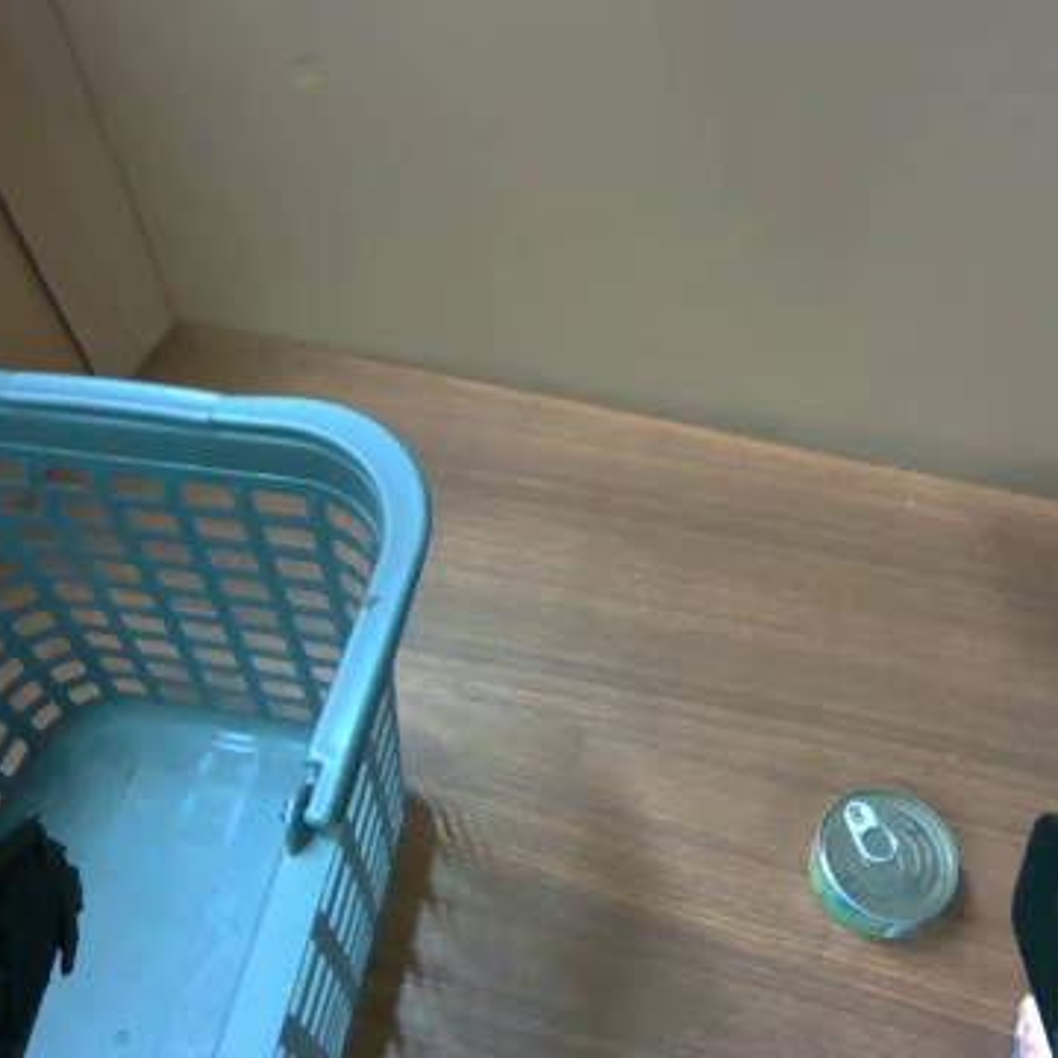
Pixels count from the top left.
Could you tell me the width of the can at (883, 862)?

about 8.1 cm

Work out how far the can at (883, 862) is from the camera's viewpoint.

about 52.0 cm

